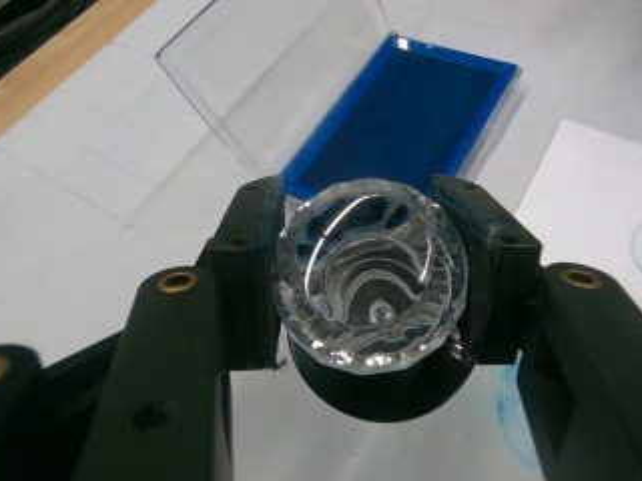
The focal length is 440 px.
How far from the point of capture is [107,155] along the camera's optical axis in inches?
11.56

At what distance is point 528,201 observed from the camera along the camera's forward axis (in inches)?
8.66

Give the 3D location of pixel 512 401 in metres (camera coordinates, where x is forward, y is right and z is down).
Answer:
(0.177, 0.079, 0.067)

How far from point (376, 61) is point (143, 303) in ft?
0.781

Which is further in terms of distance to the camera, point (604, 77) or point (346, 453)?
point (604, 77)

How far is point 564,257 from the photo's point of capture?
0.663 ft

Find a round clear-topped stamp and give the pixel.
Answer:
(372,275)

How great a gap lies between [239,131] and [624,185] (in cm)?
22.2

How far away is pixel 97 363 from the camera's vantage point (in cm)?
7.3

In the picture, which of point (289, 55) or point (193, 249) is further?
point (289, 55)

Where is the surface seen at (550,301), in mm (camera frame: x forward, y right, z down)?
(74, 40, 11)

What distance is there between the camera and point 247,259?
81 mm

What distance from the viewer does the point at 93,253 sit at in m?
0.254

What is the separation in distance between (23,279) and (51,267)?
1.7 cm

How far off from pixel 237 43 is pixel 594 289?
0.199 metres

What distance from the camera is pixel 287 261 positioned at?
90 millimetres

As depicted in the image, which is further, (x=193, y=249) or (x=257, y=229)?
(x=193, y=249)

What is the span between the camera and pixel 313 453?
18.1 centimetres
